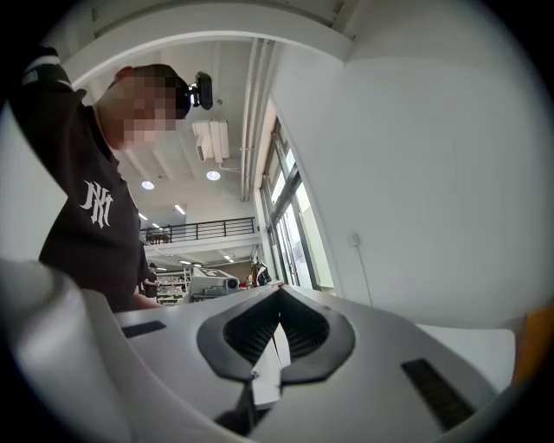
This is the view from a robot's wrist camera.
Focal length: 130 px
Based on this photo, what's the distance between the point at column 158, row 204 and the point at column 286, row 236? (in m)
7.43 m.
The point at column 313, row 157 or the point at column 158, row 204: which one is farther away from the camera?
The point at column 158, row 204.
The point at column 237, row 179 is further than the point at column 286, row 236 by how much? (in m)
3.70 m.
